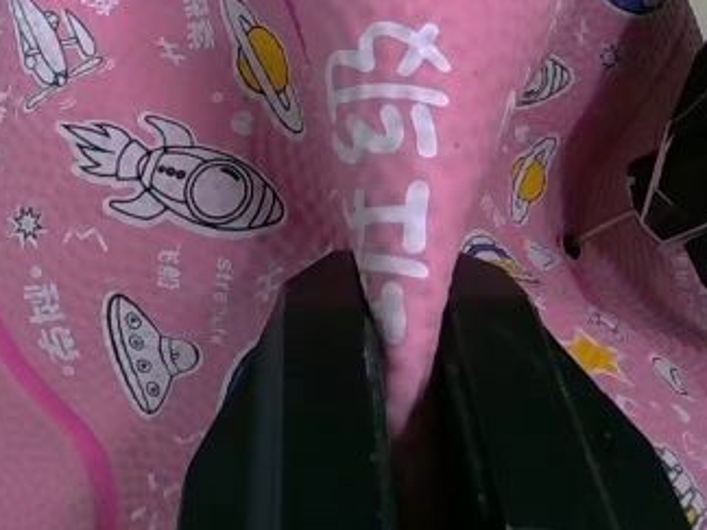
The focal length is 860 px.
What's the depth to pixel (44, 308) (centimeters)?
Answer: 12.1 centimeters
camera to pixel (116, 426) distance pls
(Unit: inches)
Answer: 4.6 inches
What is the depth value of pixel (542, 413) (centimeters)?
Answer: 6.7 centimeters
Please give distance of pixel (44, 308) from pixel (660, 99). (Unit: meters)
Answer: 0.102 meters
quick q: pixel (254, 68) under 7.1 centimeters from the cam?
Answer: nope
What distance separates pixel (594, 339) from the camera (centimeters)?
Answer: 12.0 centimeters
